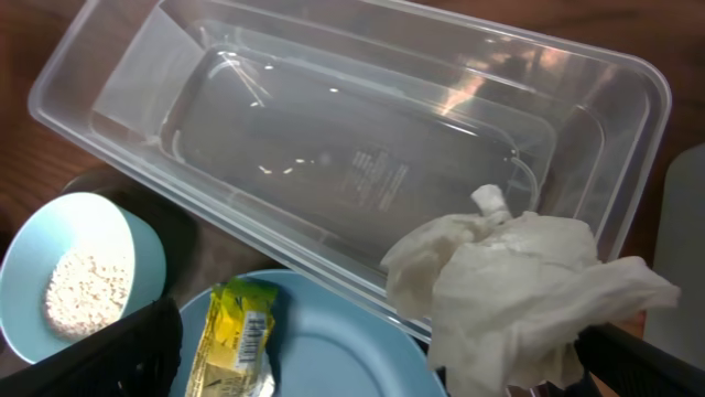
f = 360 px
What planar nudge makes the fingers point straight at the blue plate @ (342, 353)? [metres] Positive means right and down.
(-0.005, +0.120)

How far forward until the jaws are level with the blue plate? [metres]
0.099

